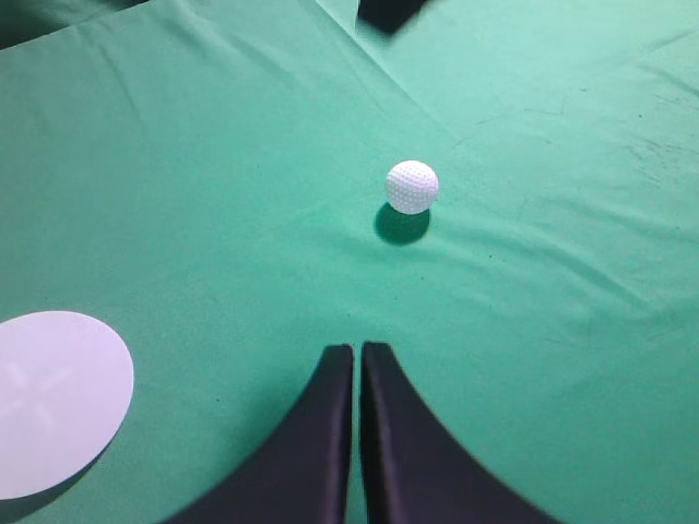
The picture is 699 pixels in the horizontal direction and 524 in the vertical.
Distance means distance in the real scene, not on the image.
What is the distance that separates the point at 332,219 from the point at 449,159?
0.378ft

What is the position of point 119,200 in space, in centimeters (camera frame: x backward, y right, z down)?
(-44.0, -18.7, -3.5)

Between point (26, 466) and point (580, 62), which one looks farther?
point (580, 62)

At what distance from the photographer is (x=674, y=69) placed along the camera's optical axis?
510 millimetres

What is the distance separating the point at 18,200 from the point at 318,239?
0.252 m

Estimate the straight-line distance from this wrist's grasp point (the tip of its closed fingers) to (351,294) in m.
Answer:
0.259

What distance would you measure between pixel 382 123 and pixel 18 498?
377 mm

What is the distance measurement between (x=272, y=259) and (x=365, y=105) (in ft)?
0.609

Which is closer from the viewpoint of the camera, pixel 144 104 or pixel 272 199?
pixel 272 199

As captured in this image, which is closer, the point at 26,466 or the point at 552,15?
the point at 26,466

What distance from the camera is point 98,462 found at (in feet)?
1.043

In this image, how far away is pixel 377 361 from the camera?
10.6cm

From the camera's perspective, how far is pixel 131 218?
0.428m

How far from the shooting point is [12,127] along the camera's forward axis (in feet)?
1.631

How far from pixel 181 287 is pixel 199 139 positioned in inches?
6.11

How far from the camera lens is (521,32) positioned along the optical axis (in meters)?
0.555

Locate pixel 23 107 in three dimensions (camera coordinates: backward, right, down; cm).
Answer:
(-51.4, -30.9, -12.8)

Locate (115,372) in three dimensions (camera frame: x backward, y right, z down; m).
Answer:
(-0.348, -0.151, 0.084)

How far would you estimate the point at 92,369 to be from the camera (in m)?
0.349

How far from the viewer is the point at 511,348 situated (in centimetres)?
35.1

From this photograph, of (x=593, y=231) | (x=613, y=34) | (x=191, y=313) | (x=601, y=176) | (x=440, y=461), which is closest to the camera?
(x=440, y=461)

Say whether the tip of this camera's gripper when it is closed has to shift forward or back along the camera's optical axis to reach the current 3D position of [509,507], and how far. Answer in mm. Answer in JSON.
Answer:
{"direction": "back", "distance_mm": 57}

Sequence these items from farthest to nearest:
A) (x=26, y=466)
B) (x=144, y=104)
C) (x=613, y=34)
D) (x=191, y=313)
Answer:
1. (x=613, y=34)
2. (x=144, y=104)
3. (x=191, y=313)
4. (x=26, y=466)

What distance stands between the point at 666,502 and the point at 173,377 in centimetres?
29.7

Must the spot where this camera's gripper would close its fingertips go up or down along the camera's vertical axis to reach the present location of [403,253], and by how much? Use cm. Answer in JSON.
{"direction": "up", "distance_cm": 2.4}

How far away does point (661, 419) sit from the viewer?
0.321 meters

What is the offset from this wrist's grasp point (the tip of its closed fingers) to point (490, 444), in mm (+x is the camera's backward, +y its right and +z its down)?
(-196, 80, 86)
